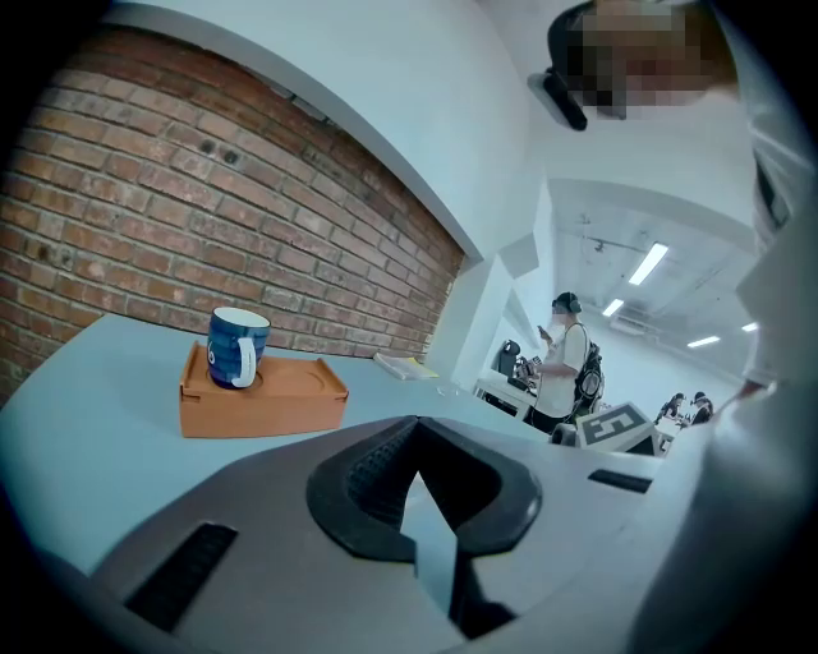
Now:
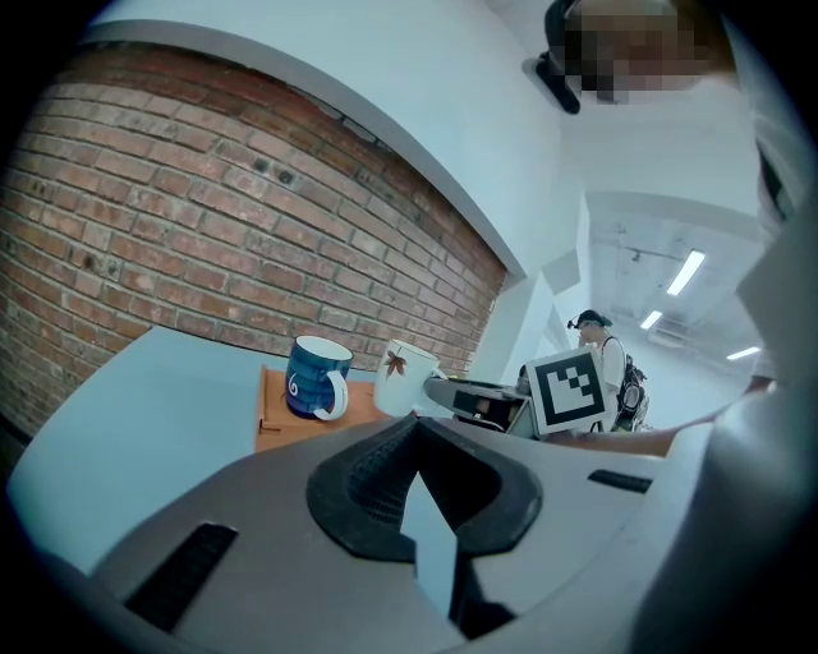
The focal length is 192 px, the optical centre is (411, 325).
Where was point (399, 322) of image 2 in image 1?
[348, 302]
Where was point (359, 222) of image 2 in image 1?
[303, 200]
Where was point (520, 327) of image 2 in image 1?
[476, 309]
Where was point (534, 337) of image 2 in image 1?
[493, 319]
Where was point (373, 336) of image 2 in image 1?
[321, 317]
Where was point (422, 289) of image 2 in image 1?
[372, 269]
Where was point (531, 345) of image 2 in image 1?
[489, 327]
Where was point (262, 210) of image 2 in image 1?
[207, 190]
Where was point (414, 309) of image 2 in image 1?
[364, 290]
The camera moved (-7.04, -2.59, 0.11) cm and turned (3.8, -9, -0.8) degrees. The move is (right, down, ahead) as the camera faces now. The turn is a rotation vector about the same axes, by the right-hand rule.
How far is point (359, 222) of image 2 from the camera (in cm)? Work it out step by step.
In image 1: (303, 200)
Lens distortion: too large to triangulate
Depth ≈ 49.4 cm
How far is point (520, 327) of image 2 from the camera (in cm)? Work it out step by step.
In image 1: (476, 309)
Lens distortion: too large to triangulate
Depth ≈ 89.5 cm
